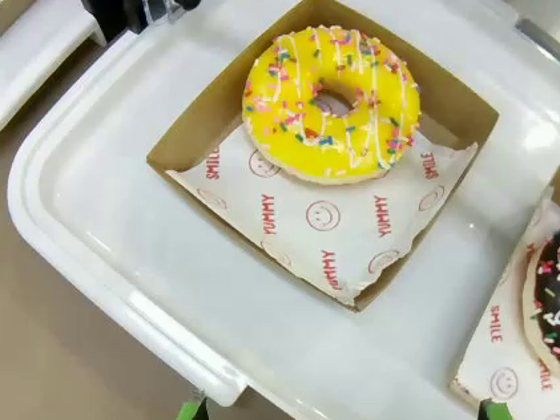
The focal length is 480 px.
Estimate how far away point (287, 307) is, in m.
0.244
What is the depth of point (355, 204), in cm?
25.2
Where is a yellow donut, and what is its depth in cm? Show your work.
Position in the image: (321, 146)
Edge pixels: (250, 74), (412, 136)
Apparent size = sqrt((412 - 250)**2 + (136 - 74)**2) = 173 px
Actual size ~ 9.1 cm
Distance from the camera = focal length * actual size / apparent size = 480 * 9.1 / 173 = 25.2 cm
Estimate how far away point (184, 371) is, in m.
0.218
